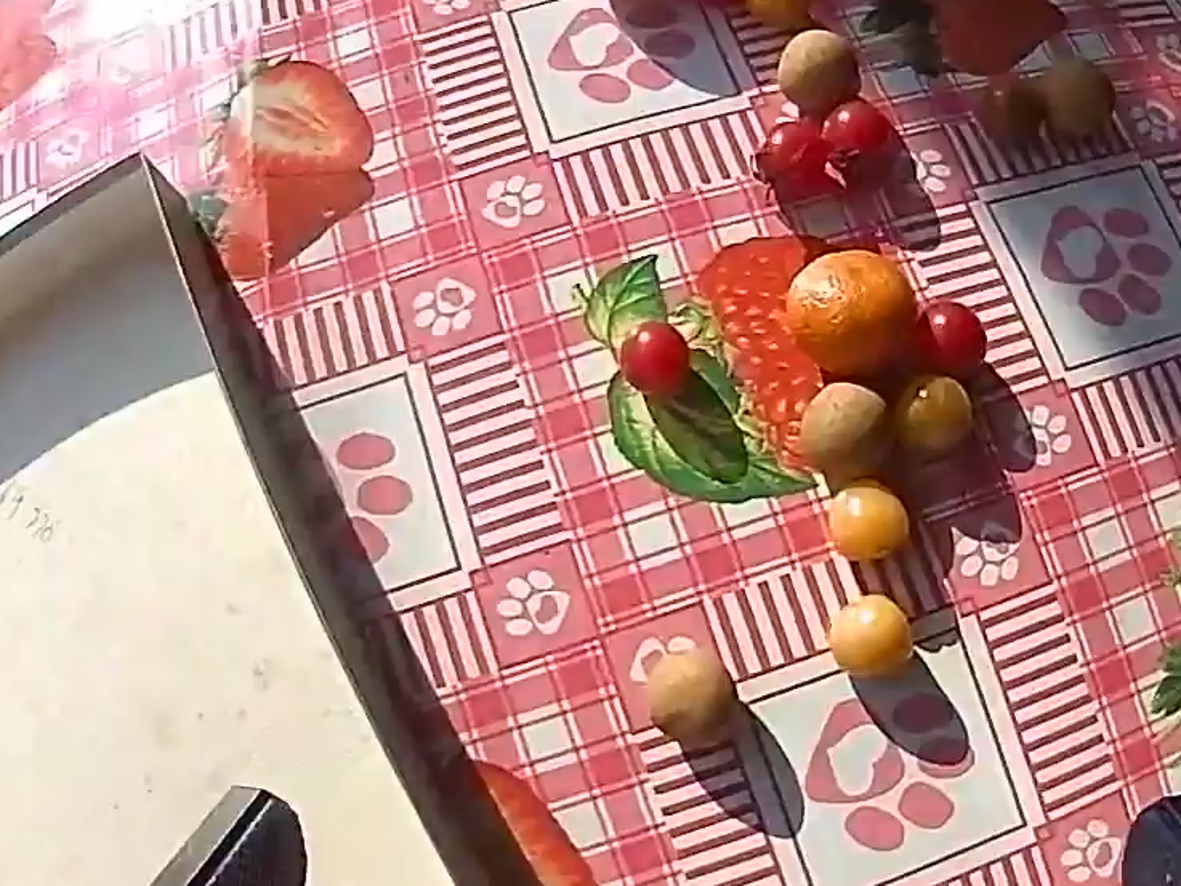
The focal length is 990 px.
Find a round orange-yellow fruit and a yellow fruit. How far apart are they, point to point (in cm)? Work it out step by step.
Round orange-yellow fruit: pixel (854, 311), depth: about 25.7 cm
Yellow fruit: pixel (862, 521), depth: about 26.4 cm
Gap across the image: about 5.6 cm
Depth gap = 26.4 - 25.7 = 0.7 cm
Total distance = sqrt(gap across the image^2 + depth gap^2) = sqrt(5.6^2 + 0.7^2) = 5.6 cm
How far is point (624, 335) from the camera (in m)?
0.286
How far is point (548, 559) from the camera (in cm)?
27.3
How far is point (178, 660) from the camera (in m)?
0.257
